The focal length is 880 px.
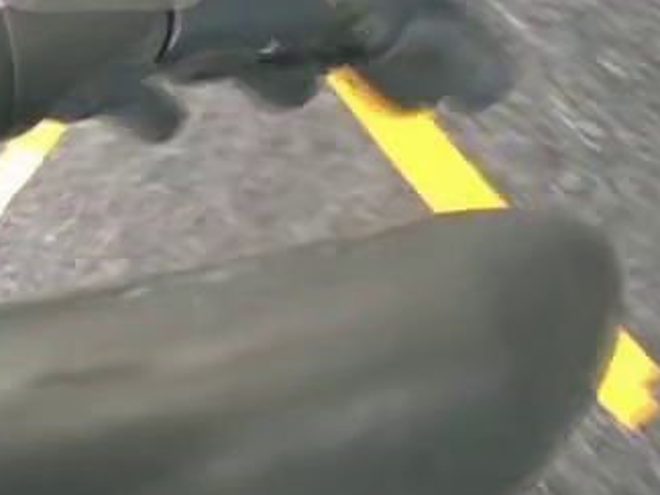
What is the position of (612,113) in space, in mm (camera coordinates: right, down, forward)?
(172, -82, 548)

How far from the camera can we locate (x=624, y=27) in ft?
1.809

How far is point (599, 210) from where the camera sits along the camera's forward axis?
543mm

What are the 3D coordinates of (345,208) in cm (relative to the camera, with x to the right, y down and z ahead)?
(1.0, -2.7, 62.4)

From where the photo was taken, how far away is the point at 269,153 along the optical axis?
25.91 inches

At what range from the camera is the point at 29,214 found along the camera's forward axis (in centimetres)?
76.8

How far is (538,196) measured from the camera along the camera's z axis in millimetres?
562

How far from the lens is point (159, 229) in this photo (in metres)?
0.697

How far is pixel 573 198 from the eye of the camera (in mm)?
551

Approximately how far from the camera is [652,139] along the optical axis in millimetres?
536

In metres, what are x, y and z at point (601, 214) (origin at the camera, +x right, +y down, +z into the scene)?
(0.164, -0.019, 0.542)

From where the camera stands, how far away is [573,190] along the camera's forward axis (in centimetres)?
55.2
